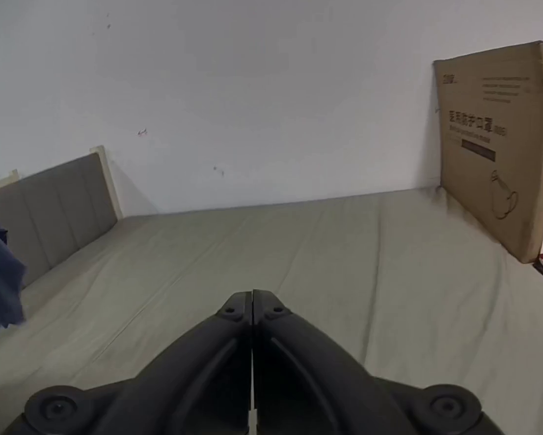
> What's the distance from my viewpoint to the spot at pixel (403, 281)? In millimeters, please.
About 570 millimeters.
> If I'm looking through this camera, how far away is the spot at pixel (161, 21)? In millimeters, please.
About 898 millimeters.
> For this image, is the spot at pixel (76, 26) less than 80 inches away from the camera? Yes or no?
Yes.
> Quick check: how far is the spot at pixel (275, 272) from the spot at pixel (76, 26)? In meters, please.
About 1.458 meters.
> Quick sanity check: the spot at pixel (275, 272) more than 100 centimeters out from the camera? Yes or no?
No.
